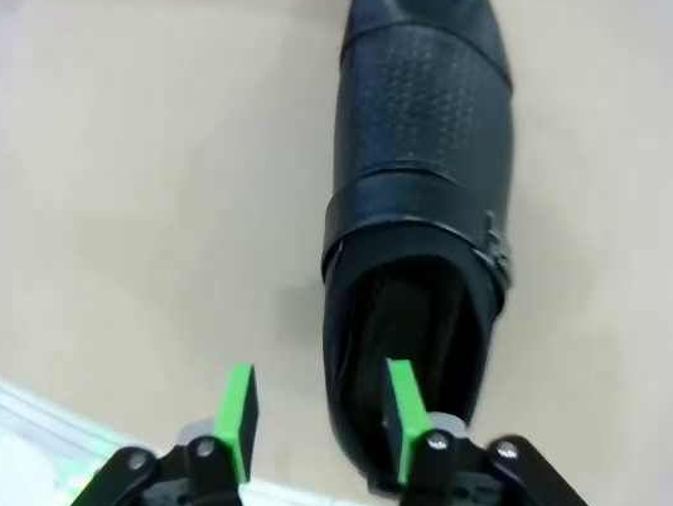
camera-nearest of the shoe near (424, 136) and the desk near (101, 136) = the shoe
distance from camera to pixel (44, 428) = 47.8 centimetres
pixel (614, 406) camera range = 25.4 centimetres
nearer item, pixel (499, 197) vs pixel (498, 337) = pixel (499, 197)
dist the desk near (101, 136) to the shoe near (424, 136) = 20.2 centimetres
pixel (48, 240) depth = 27.4 centimetres
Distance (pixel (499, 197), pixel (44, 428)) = 59.1 centimetres
